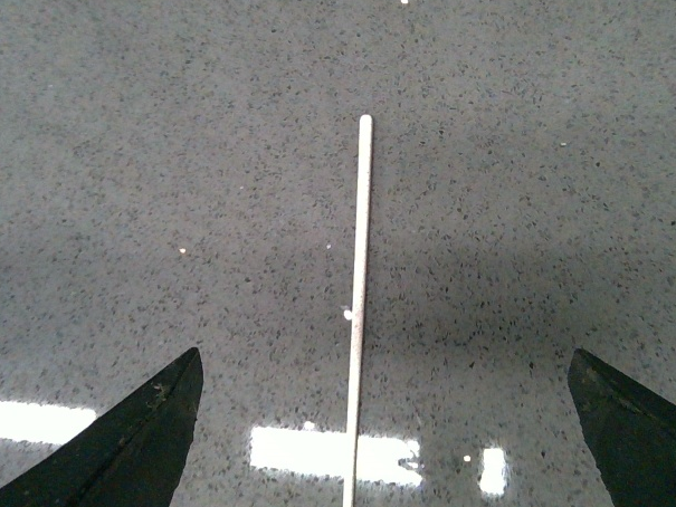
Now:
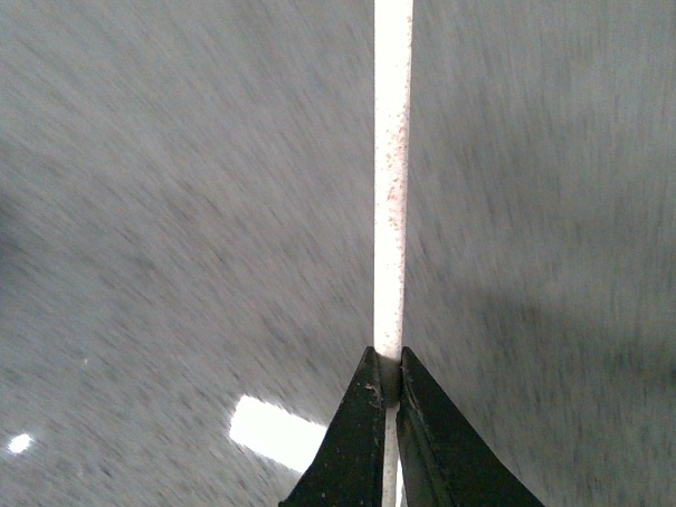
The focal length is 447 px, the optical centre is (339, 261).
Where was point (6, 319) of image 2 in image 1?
out of view
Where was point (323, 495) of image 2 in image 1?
on the gripper
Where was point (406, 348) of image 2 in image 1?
on the gripper
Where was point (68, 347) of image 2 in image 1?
[41, 320]
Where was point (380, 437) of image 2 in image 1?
on the gripper
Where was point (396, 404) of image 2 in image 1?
on the gripper
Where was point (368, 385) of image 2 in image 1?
on the gripper
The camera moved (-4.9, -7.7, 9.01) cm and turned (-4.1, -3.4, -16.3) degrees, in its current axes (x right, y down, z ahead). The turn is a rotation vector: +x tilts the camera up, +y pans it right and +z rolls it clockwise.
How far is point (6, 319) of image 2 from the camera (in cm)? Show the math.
In image 1: out of view, so can't triangulate
Depth by eye ≈ 22.1 cm
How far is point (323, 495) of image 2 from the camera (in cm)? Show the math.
In image 1: it moves with the camera, so can't triangulate
Depth by eye ≈ 6.1 cm
